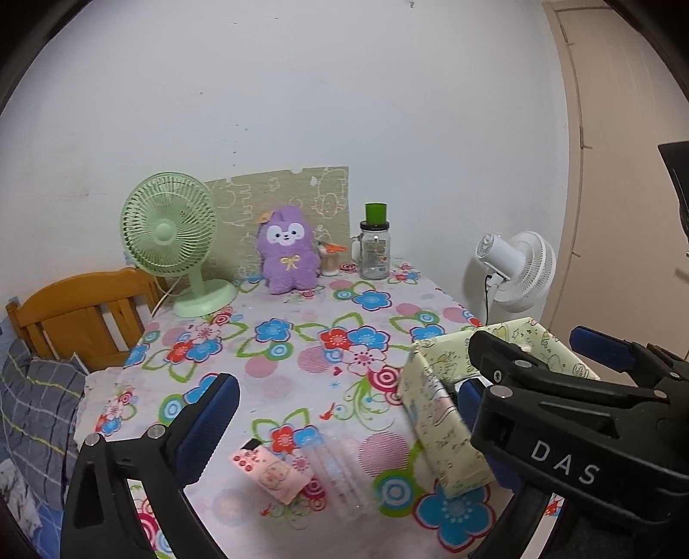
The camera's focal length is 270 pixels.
<question>Could you tell me the width of the purple plush toy?
Options: 9.9 inches | 5.0 inches</question>
<answer>5.0 inches</answer>
<question>Which is the closer of the two, the green fan or the purple plush toy?
Options: the green fan | the purple plush toy</question>
<answer>the green fan</answer>
